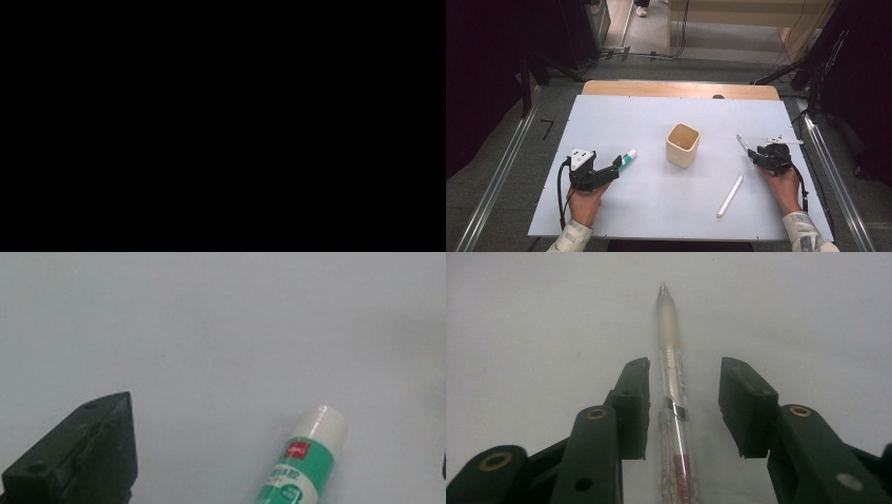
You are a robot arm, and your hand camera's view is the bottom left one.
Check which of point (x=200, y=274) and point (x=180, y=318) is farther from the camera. Point (x=200, y=274).
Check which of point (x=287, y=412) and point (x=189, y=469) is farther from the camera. Point (x=287, y=412).
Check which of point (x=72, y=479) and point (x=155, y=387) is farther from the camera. Point (x=155, y=387).
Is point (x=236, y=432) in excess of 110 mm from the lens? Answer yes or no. Yes.
